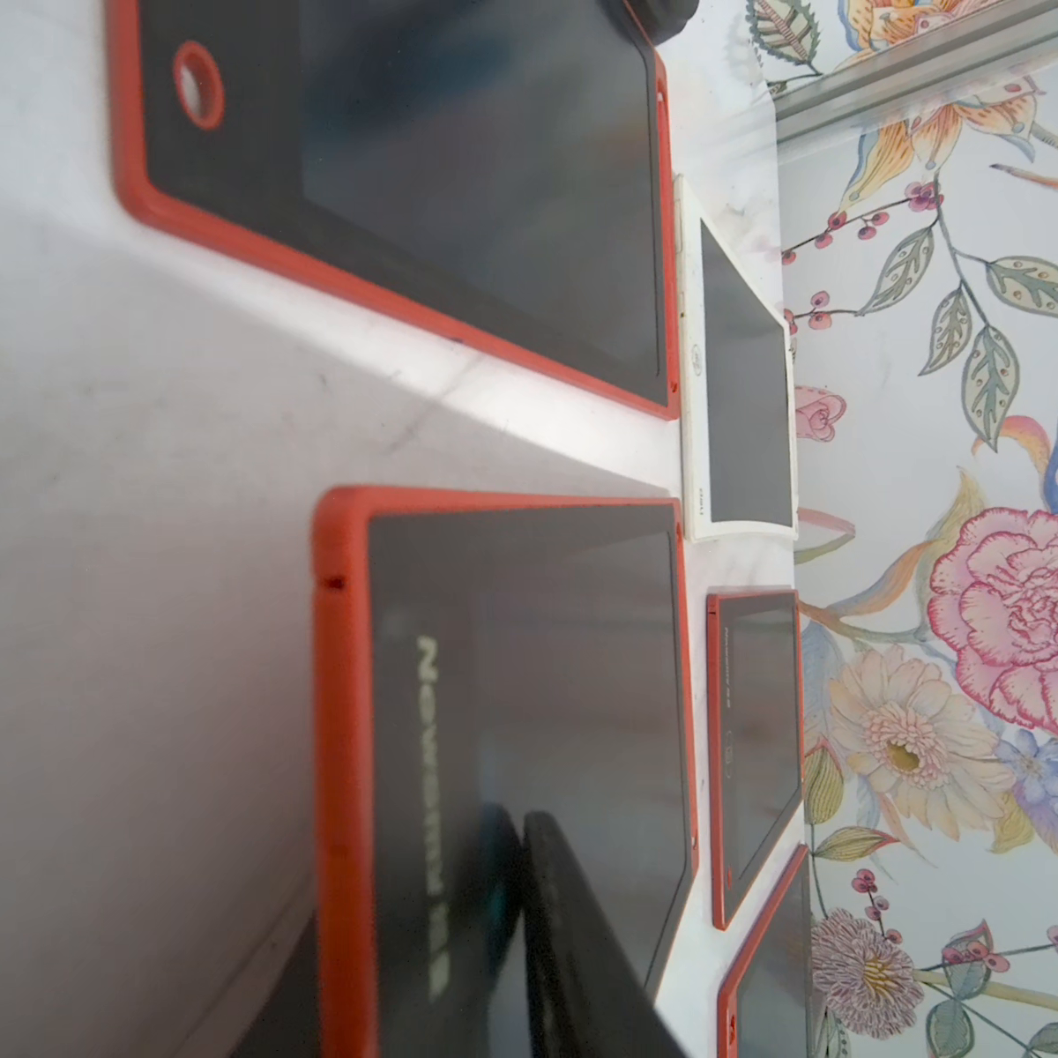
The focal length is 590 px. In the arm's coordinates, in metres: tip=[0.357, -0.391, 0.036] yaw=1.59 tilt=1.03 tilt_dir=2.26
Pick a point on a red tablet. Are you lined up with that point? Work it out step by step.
Red tablet: at (752, 619)
Where the gripper would land if lowered straight down: (370, 820)
Error right in the image ~ 0.294 m
Error up in the image ~ 0.016 m
Image right, in the arm's axes = (cos(yaw), sin(yaw)) = (cos(1.59), sin(1.59)) = (-0.019, 1.000)
Image up, in the arm's axes = (-sin(yaw), cos(yaw)) = (-1.000, -0.019)
Move = error right * image right + error up * image up = 0.294 * (-0.019, 1.000) + 0.016 * (-1.000, -0.019) = (-0.022, 0.294) m
Target = tip + move = (0.357, -0.391) + (-0.022, 0.294) = (0.335, -0.097) m
Distance to move = sqrt((-0.022)**2 + 0.294**2) = 0.295 m
Lined up (within 0.02 m)? 0.295 >= 0.02, so no
